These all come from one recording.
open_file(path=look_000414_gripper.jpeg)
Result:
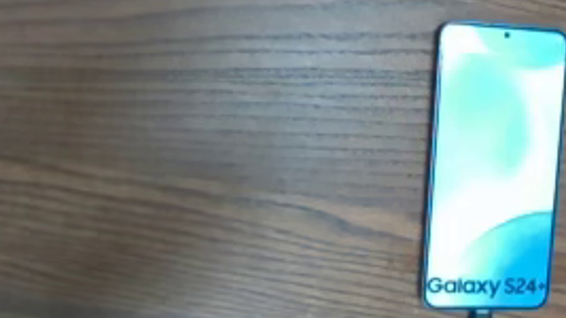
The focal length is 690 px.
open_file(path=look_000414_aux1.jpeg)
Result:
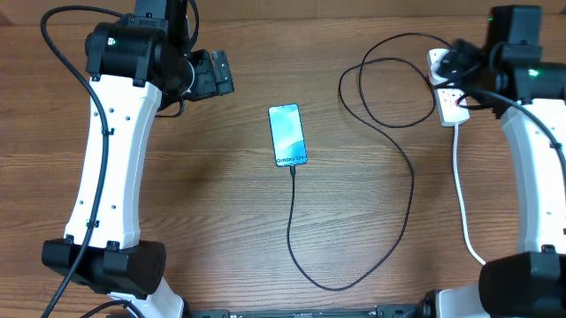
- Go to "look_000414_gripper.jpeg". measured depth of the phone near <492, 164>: 14.9 in
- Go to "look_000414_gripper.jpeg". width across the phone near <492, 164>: 2.9 in
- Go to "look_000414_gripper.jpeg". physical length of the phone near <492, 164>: 6.1 in
